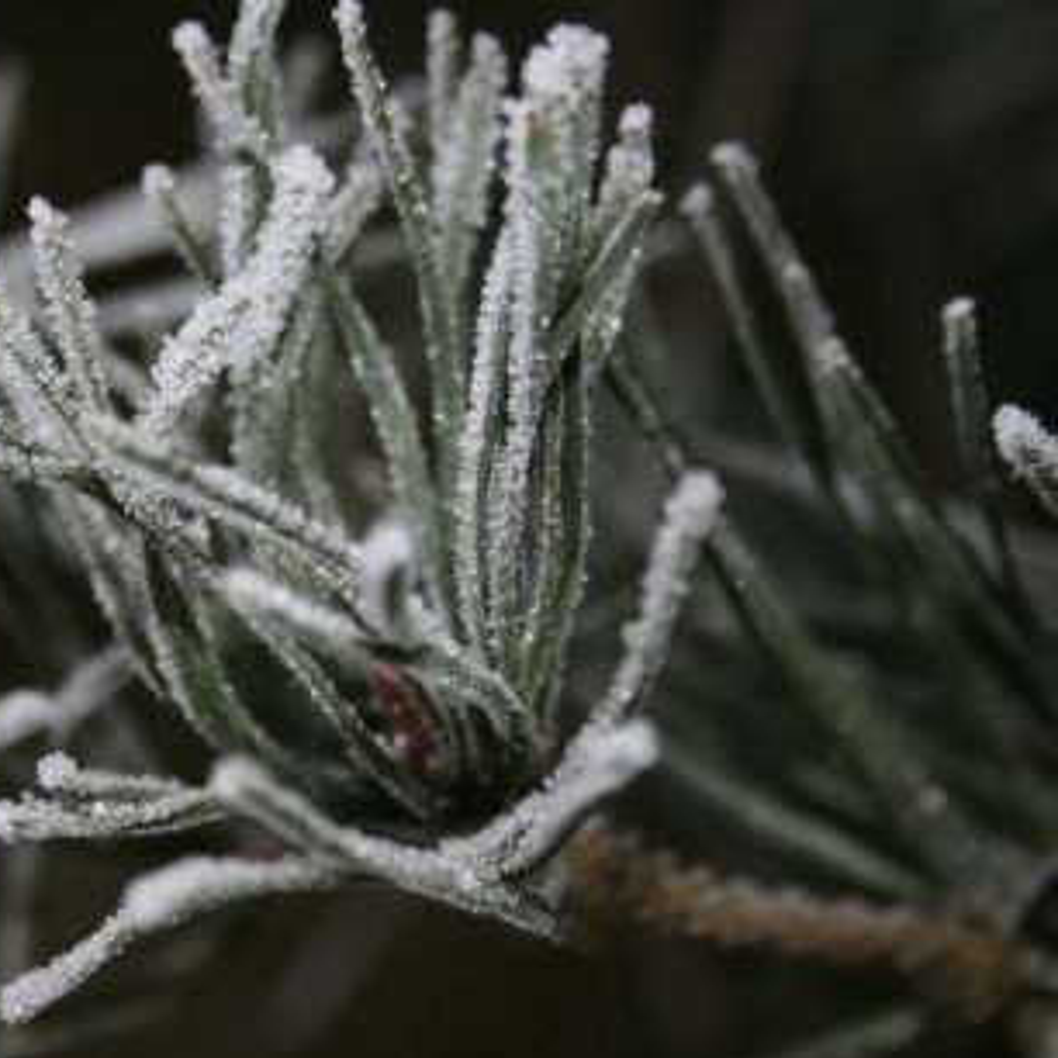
i need the depth for the frost-covered pine needle located at (157, 917)
Measure in metres. No need to be exact.

Around 0.22 m

how far between the twig located at (790, 921) and the frost-covered pine needle located at (157, 917)
Measure in metres. No need to be exact.

Around 0.08 m

How far into the scene is the twig located at (790, 921), counting from the camera (metres)? No need to be exact.

Around 0.28 m

Of the surface at (541, 344) and the surface at (713, 686), which has the smaller depth?

The surface at (541, 344)

Can you measure the surface at (12, 506) to the surface at (178, 675) (metres)? No need to be exact.

Around 0.06 m

Let me know the depth of the surface at (178, 675). Measure in metres. No need to be exact.

Around 0.25 m

